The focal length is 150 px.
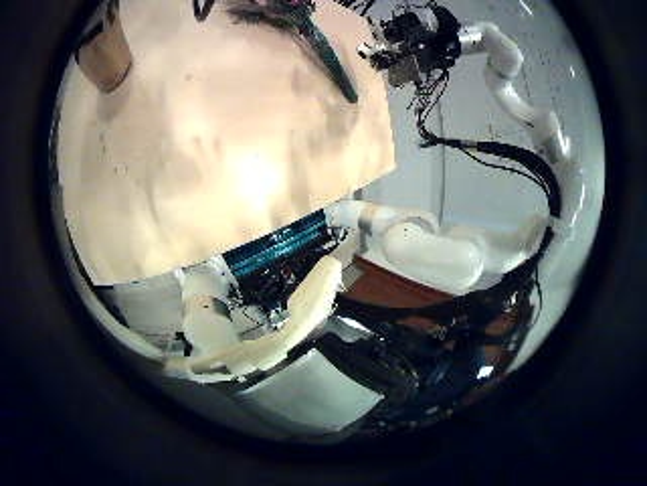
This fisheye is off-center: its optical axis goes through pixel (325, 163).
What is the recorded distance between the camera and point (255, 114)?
0.30 m

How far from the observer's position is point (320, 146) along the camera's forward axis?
1.362 feet

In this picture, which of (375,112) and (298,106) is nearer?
(298,106)

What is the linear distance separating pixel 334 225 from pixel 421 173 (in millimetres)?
891

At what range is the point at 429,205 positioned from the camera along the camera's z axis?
1022 mm

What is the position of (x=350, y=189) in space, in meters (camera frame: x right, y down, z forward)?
(0.082, 0.082, 0.496)

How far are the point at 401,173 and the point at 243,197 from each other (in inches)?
46.08

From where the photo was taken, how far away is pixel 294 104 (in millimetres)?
362

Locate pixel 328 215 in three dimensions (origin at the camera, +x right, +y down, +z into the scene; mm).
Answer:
(9, 166, 481)

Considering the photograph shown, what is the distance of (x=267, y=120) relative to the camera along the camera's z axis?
0.32 metres

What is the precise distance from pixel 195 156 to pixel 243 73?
201 millimetres

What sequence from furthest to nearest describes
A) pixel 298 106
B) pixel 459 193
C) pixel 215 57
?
pixel 459 193 → pixel 298 106 → pixel 215 57

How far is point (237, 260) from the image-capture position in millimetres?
319

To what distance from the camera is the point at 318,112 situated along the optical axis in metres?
0.41

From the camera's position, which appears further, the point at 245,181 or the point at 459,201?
the point at 459,201

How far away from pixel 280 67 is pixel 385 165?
1.766ft

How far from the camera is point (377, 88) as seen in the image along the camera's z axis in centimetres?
60.1

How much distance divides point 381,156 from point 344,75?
0.35 metres

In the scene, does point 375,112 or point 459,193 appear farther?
point 459,193

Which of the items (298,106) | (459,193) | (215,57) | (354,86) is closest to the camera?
(215,57)

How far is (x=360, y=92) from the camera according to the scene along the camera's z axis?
0.53 meters

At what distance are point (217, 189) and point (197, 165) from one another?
6.1 cm

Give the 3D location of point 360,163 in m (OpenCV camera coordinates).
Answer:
(0.123, -0.004, 0.528)
